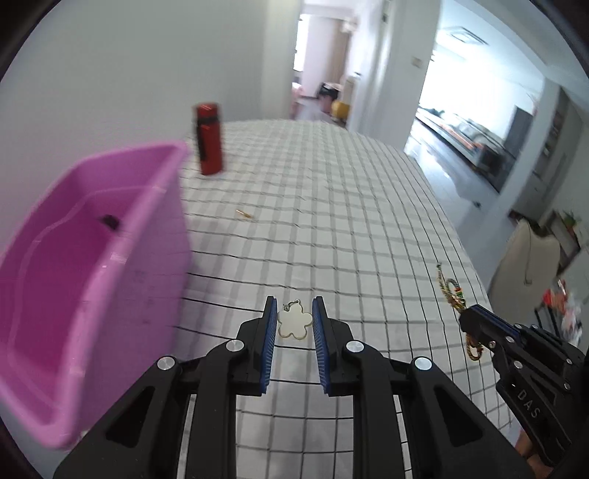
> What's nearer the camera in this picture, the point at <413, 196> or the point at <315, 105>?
Looks like the point at <413, 196>.
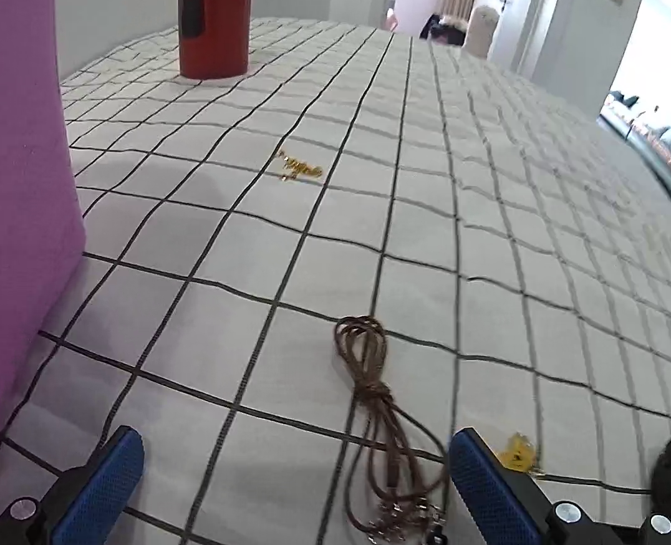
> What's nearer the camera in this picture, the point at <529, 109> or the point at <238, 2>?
Looks like the point at <238, 2>.
